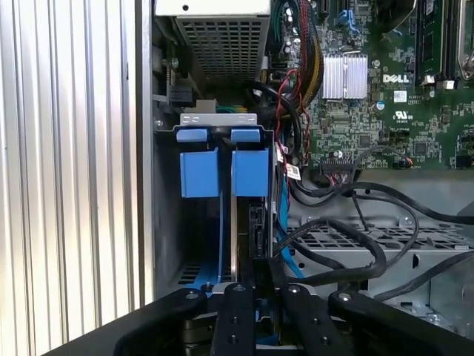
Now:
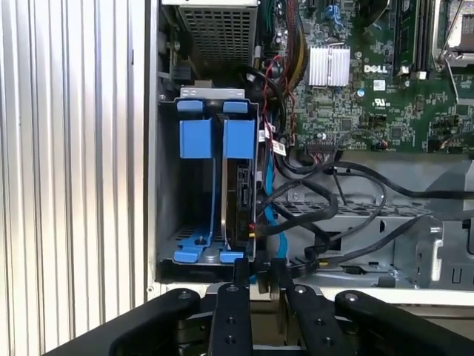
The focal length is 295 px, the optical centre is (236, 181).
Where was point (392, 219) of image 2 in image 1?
[426, 252]
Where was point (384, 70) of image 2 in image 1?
[405, 80]
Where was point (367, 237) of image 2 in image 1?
[398, 274]
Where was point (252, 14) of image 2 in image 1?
[263, 24]
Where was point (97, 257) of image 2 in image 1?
[93, 292]
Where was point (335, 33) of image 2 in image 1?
[349, 40]
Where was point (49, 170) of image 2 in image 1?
[39, 198]
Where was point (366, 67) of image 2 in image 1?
[385, 76]
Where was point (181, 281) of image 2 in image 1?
hidden
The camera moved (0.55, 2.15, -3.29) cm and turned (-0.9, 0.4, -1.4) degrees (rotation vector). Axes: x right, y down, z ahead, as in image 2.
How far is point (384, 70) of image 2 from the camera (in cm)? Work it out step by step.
Match in image 1: (405, 80)
Lens distortion: small
With the camera's turn undone = (405, 80) rotated by (0.9, -0.4, 1.4) degrees = (406, 79)
Shift in x = 406 - 384 = 22 px
Pixels from centre = 406 - 236 = 170 px
Depth = (focal length * move right - pixels from centre * move ahead) / shift = (295 * 0.55 - 170 * (-3.29)) / 22 = (162.25 - (-559.3)) / 22 = 721.55 / 22 = 32.8 cm
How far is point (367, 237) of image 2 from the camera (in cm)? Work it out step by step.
Match in image 1: (398, 274)
Lens distortion: small
With the camera's turn undone = (398, 274) rotated by (0.9, -0.4, 1.4) degrees = (392, 272)
Shift in y = 272 - 237 = 35 px
Pixels from centre = 272 - 181 = 91 px
Depth = (focal length * move down - pixels from centre * move ahead) / shift = (295 * 2.15 - 91 * (-3.29)) / 35 = (634.25 - (-299.39)) / 35 = 933.64 / 35 = 26.7 cm
